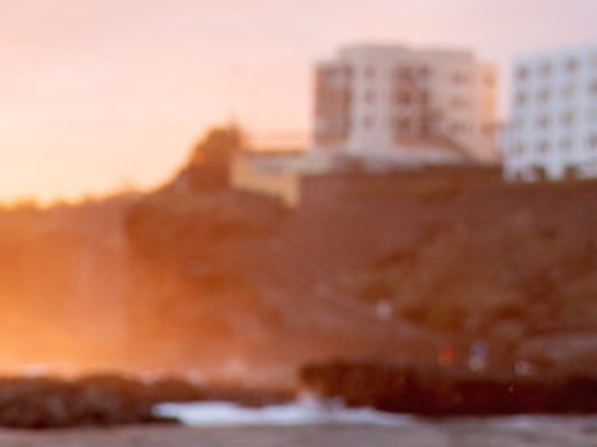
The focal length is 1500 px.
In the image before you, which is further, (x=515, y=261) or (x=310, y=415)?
(x=515, y=261)

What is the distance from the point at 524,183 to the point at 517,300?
11743 mm

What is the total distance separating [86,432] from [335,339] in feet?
171

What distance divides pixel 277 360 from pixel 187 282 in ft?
31.3

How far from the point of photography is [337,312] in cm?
7176

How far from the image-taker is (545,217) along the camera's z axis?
255ft

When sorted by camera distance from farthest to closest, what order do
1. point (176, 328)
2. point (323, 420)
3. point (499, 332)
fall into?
1. point (176, 328)
2. point (499, 332)
3. point (323, 420)

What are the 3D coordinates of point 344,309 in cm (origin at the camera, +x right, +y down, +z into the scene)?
(218, 412, 7180)

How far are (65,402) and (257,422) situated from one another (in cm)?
249

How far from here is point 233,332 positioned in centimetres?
7366

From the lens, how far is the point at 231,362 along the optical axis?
7107 cm

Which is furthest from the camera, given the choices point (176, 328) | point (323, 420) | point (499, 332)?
point (176, 328)

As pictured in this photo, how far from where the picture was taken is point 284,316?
7207 centimetres

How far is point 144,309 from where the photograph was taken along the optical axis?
78392mm

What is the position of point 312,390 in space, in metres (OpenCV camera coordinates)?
(0.25, 2.94, 26.36)

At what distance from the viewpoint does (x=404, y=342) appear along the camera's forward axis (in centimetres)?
6706

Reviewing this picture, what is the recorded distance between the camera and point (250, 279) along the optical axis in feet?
248

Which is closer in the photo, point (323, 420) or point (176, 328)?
point (323, 420)

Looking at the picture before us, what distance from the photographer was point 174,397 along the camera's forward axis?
22913mm

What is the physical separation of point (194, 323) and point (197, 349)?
1.78 meters

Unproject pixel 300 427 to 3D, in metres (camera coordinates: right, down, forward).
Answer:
(0.03, 2.45, 17.97)

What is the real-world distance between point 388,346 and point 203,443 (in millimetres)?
51516

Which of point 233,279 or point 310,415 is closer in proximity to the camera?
point 310,415
